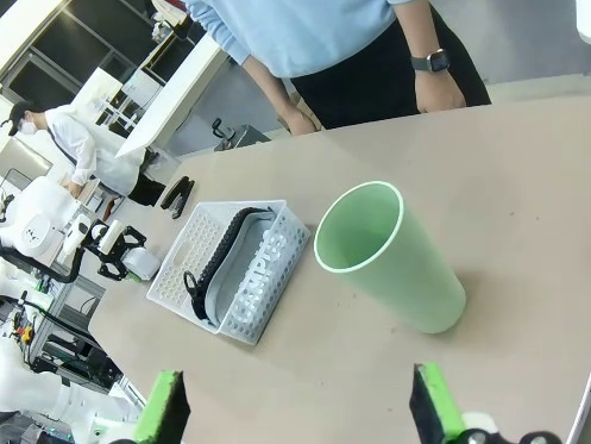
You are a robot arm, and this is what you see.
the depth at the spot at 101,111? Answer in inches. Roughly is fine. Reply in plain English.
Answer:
The range from the camera to the spot at 101,111 is 172 in.
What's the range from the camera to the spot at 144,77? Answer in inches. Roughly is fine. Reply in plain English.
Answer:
The range from the camera to the spot at 144,77 is 169 in.
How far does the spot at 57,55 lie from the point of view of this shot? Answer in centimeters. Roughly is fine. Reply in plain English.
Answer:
The estimated depth of the spot at 57,55 from the camera is 486 cm.
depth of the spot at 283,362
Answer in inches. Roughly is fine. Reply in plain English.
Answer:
The range from the camera to the spot at 283,362 is 21 in.
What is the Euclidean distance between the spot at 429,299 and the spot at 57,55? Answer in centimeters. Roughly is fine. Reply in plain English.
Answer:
The segment joining the spot at 429,299 and the spot at 57,55 has a length of 603 cm.
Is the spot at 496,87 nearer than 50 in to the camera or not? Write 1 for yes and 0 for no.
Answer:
0
